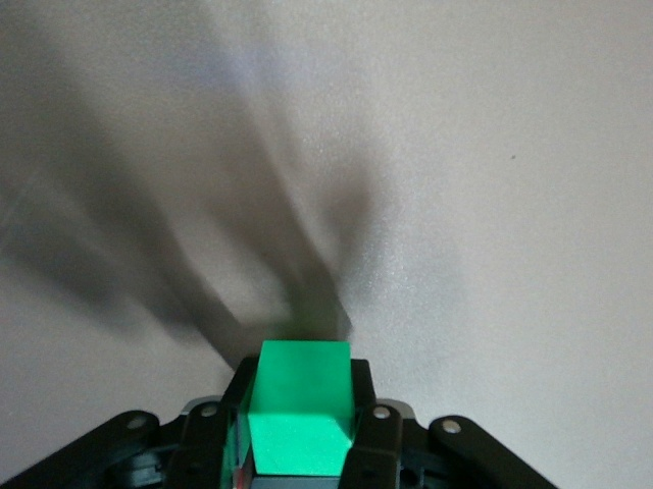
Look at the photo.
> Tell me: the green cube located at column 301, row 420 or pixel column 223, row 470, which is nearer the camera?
Looks like pixel column 223, row 470.
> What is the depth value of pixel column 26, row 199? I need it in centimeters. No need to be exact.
That's 11 cm.
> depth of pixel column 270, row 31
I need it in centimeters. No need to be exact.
Estimated at 10 cm.
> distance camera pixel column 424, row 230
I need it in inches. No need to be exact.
I'd say 5 in.
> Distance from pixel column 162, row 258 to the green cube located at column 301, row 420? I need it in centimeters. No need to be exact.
That's roughly 7 cm.
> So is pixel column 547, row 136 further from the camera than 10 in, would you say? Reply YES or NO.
NO
